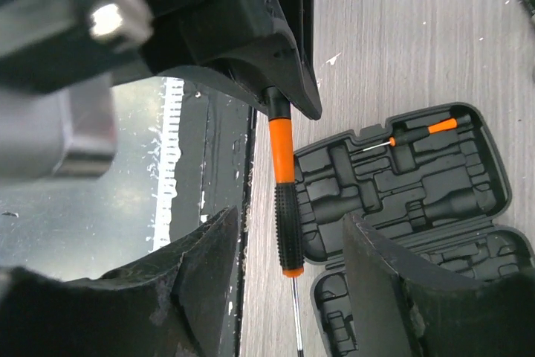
Operator: To pick up the black knurled grip at x=287, y=213, how wide is it across (centimeters)? Number only.
Robot: 1.2
Operator: Report the longest visible dimension of the black knurled grip at x=287, y=213. (in centimeters) Number only.
Robot: 4.2
Operator: Between the long screwdriver at x=279, y=107 and the black knurled grip at x=287, y=213, how far is it (centimeters)? Number only.
Robot: 5.3
